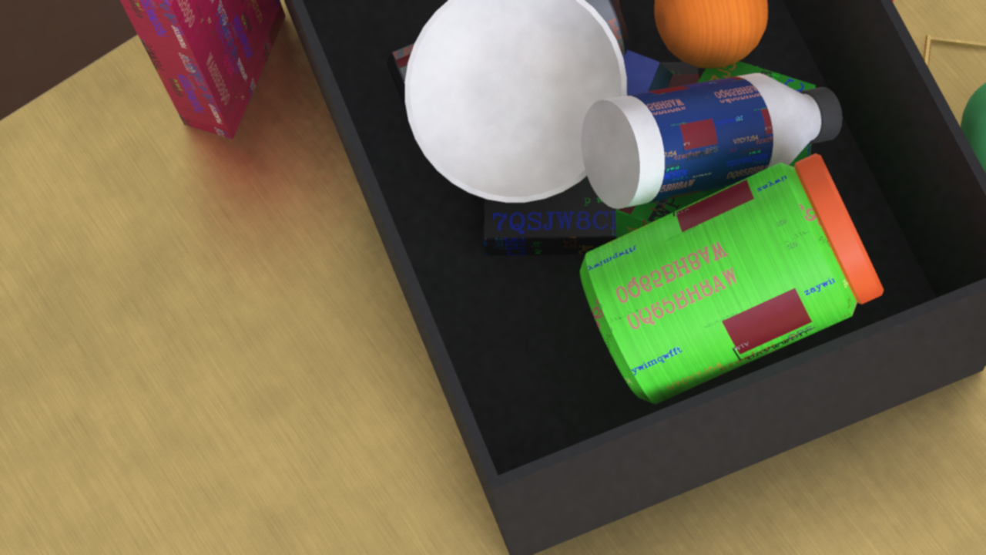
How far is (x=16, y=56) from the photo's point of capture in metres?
1.829

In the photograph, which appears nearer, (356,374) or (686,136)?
(686,136)

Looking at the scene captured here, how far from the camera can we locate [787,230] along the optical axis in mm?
972

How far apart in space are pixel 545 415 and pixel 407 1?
0.294 metres

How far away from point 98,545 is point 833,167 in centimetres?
49.9

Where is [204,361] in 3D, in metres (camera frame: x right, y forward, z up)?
(-0.176, 1.197, -0.051)

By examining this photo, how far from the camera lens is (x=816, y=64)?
1234 mm

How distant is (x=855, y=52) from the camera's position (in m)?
1.143

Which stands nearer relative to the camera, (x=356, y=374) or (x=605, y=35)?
(x=605, y=35)

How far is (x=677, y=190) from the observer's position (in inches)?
40.60

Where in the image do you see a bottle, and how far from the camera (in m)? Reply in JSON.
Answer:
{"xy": [699, 136], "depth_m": 1.022}

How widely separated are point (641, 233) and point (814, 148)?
0.246 m

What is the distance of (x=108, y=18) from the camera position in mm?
1870

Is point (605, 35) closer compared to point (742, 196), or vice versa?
point (742, 196)

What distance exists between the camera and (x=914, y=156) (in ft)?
3.639

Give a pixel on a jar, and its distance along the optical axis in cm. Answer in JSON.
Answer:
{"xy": [728, 279], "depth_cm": 97.7}

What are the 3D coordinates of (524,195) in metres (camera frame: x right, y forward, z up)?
(0.018, 1.084, 0.045)

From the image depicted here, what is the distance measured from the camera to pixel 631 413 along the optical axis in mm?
1163

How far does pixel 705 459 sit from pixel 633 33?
11.90 inches
